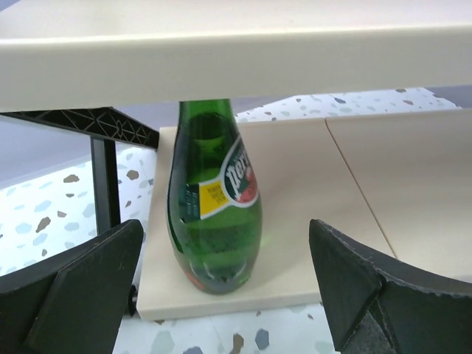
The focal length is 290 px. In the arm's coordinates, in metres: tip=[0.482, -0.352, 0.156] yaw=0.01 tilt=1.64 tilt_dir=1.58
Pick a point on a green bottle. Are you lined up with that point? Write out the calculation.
Green bottle: pixel (214, 198)
Where the gripper would land if it went straight down: (224, 226)
Gap right in the image ≈ -0.007 m
Gap up in the image ≈ 0.018 m
Image right, in the arm's axes = (cos(yaw), sin(yaw)) = (cos(0.01), sin(0.01)) = (1.000, 0.010)
Image up, in the arm's axes = (-sin(yaw), cos(yaw)) = (-0.010, 1.000)
Move = gap right · image right + gap up · image up = -0.007 · (1.000, 0.010) + 0.018 · (-0.010, 1.000) = (-0.007, 0.018) m
Target = tip + move = (0.482, -0.352) + (-0.007, 0.018) = (0.475, -0.334) m
Distance to move = √((-0.007)² + 0.018²) = 0.019 m
Lined up (within 0.02 m)? 0.019 < 0.02, so yes
